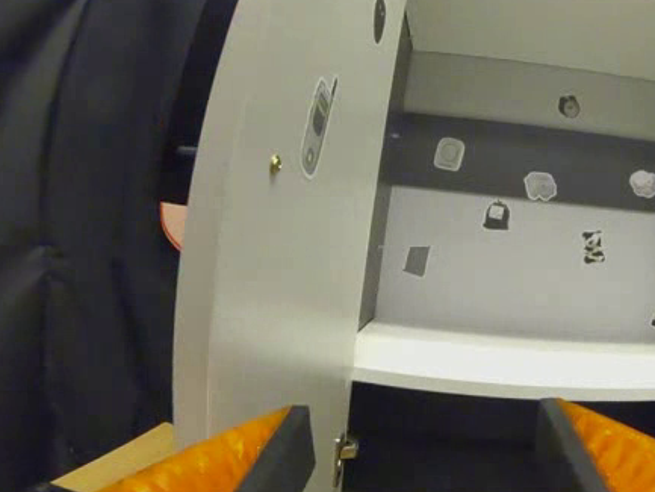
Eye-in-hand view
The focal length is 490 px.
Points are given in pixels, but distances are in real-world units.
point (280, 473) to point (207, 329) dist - 6cm
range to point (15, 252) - 86cm
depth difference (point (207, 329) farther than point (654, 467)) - 7cm
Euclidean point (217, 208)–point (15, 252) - 93cm
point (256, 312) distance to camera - 20cm
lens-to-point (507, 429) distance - 65cm
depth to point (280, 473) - 13cm
